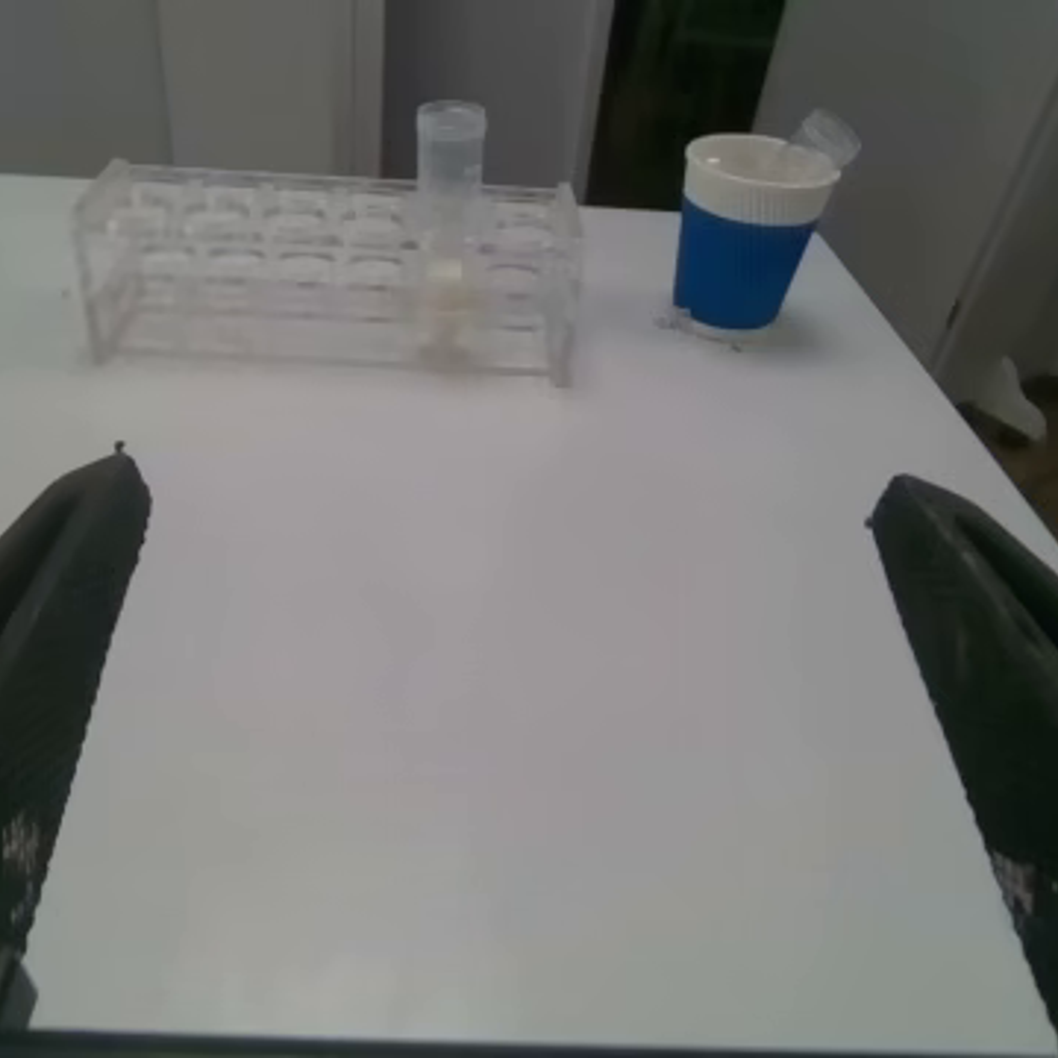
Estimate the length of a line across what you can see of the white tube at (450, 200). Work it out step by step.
True span ≈ 12.4 cm
Edge pixels: (448, 368), (452, 101)
Span in the image = √((452 - 448)² + (368 - 101)²) = 267 px
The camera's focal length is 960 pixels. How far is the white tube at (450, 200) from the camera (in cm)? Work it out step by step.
Distance from the camera = focal length × true span / span in the image = 960 × 12.4 / 267 = 44.6 cm
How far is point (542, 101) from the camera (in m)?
1.163
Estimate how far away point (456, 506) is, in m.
0.399
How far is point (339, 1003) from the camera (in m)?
0.245
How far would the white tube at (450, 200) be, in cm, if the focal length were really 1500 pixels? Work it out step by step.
Distance from the camera = focal length × true span / span in the image = 1500 × 12.4 / 267 = 69.7 cm
